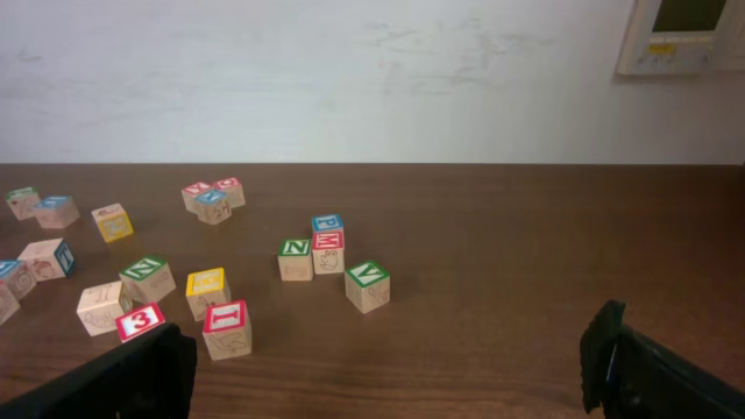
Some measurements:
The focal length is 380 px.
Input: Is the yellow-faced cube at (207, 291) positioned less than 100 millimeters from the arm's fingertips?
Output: nope
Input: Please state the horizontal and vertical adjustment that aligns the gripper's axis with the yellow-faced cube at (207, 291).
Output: 138 millimeters to the left, 125 millimeters down
